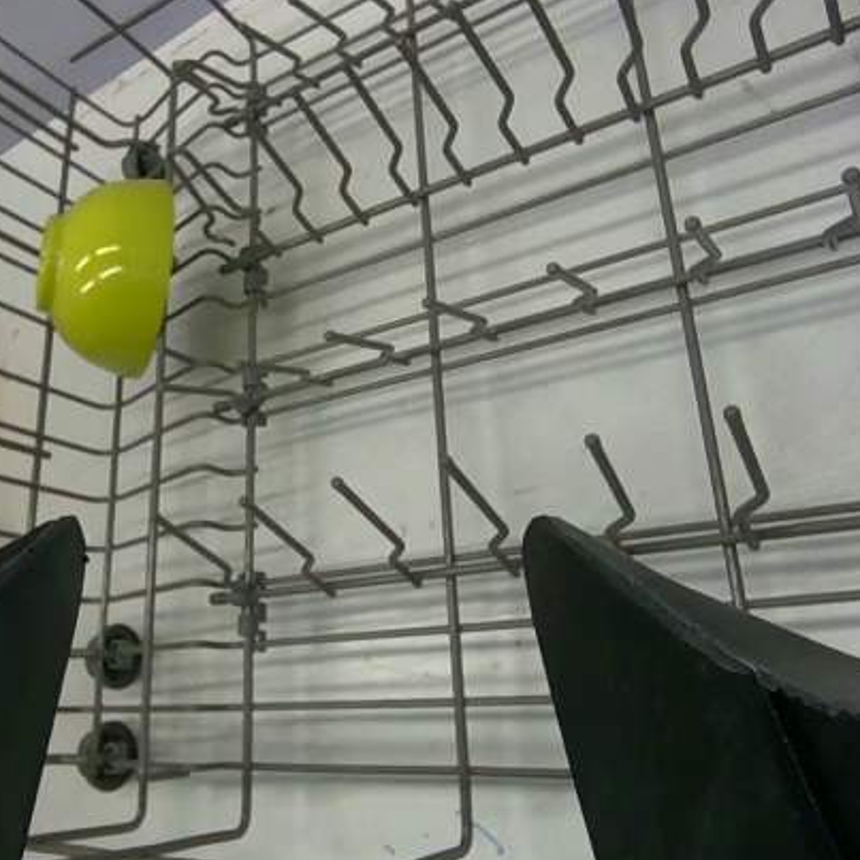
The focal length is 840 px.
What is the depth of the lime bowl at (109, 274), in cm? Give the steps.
Real size ≈ 9.8 cm
Edge pixels: (92, 364), (118, 180)
Size in the image = √((118 − 92)² + (364 − 180)²) = 186 px
Distance from the camera = focal length × real size ÷ size in the image = 840 × 9.8 ÷ 186 = 44.3 cm
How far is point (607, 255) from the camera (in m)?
0.379
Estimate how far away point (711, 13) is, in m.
0.380
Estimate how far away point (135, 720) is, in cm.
46.4
